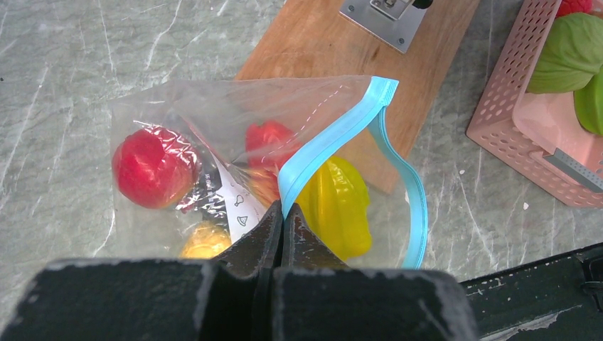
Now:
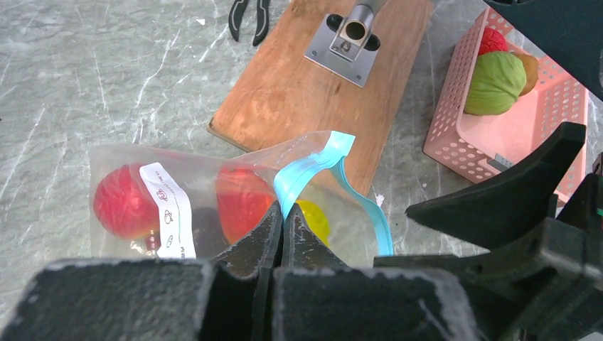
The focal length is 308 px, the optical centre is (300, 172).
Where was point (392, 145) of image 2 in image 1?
[431, 124]
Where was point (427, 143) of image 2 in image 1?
[472, 124]
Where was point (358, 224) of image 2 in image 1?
[382, 212]
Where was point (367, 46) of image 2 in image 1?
[416, 2]
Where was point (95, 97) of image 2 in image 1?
[101, 56]
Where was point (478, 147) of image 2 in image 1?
[534, 138]
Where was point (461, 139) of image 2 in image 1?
[515, 127]
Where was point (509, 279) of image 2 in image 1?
moved
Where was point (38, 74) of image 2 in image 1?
[39, 26]
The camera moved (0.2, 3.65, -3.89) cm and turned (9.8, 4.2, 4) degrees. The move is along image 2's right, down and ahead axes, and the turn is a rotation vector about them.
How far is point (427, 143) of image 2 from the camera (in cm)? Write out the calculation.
Same point in image 1: (472, 124)
Lens distortion: small
Without the rotation = (472, 124) rotated by (-9.8, -4.2, -4) degrees = (440, 167)
Shift in y = 167 - 143 = 24 px
Pixels from centre = 167 - 172 = -5 px
Depth = (focal length × move down - pixels from centre × move ahead) / shift = (308 × 3.65 - (-5) × (-3.89)) / 24 = (1124.2 - 19.45) / 24 = 1104.75 / 24 = 46.0 cm
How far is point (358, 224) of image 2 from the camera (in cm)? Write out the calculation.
Same point in image 1: (382, 212)
Lens distortion: small
Without the rotation = (382, 212) rotated by (-9.8, -4.2, -4) degrees = (365, 261)
Shift in y = 261 - 224 = 37 px
Pixels from centre = 261 - 172 = 89 px
Depth = (focal length × move down - pixels from centre × move ahead) / shift = (308 × 3.65 - 89 × (-3.89)) / 37 = (1124.2 - (-346.21)) / 37 = 1470.41 / 37 = 39.7 cm
